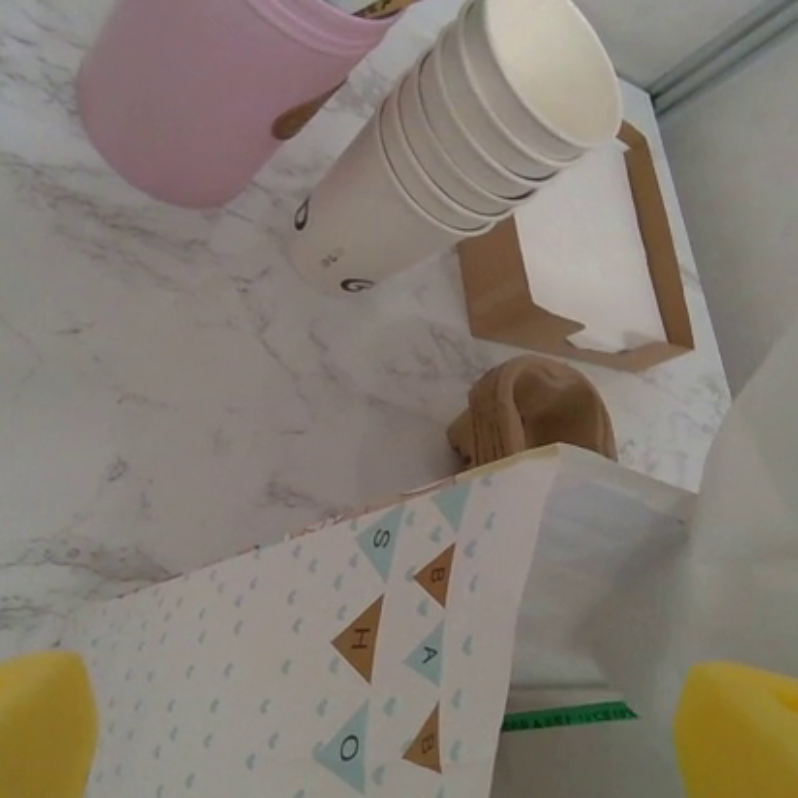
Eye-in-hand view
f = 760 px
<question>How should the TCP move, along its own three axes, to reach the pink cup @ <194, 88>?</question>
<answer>left: 9.2cm, up: 5.5cm, forward: 31.6cm</answer>
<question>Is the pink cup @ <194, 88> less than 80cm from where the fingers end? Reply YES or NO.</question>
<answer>YES</answer>
